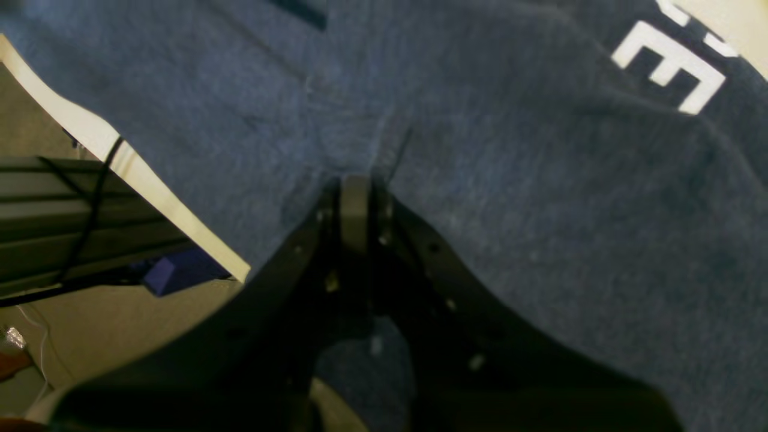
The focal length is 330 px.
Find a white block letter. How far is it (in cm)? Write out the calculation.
Location: (672, 65)
Edge pixels: (656, 83), (684, 46)
Size in the image = sqrt((684 - 656)^2 + (83 - 46)^2) = 46 px
True size: about 1.5 cm
Depth = focal length * true size / size in the image = 330 * 1.5 / 46 = 10.8 cm
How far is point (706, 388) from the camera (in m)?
0.112
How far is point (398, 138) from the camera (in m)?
0.127
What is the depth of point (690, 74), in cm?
11.1
